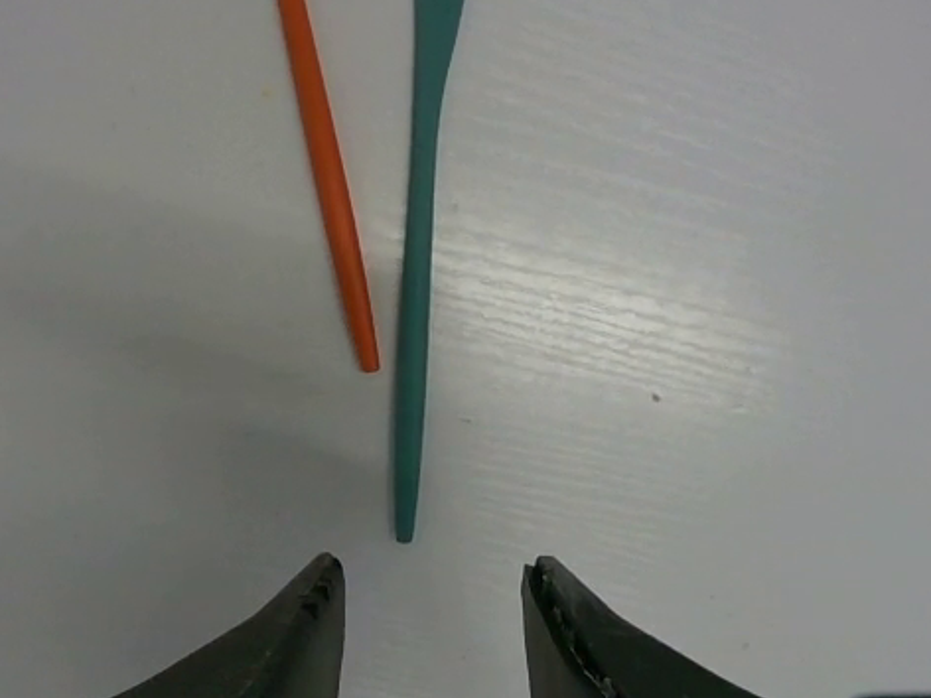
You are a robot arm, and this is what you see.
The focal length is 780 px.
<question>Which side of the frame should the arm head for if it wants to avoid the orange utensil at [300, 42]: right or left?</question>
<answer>right</answer>
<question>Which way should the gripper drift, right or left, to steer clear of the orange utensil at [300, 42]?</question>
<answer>right</answer>
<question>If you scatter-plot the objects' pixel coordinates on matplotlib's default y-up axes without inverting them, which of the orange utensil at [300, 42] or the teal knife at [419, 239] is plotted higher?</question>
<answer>the teal knife</answer>
